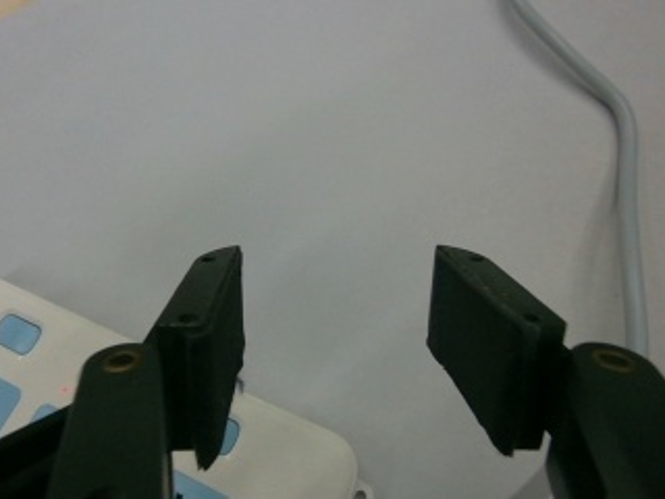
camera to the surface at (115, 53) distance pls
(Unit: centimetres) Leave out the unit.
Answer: 26.8
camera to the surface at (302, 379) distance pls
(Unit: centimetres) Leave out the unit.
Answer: 18.8
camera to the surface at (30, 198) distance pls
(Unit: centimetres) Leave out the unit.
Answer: 22.3
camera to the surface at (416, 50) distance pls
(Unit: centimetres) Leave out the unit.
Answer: 26.9
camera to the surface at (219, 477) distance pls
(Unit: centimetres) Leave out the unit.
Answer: 14.5
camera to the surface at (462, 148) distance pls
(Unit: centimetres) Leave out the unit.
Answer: 23.9
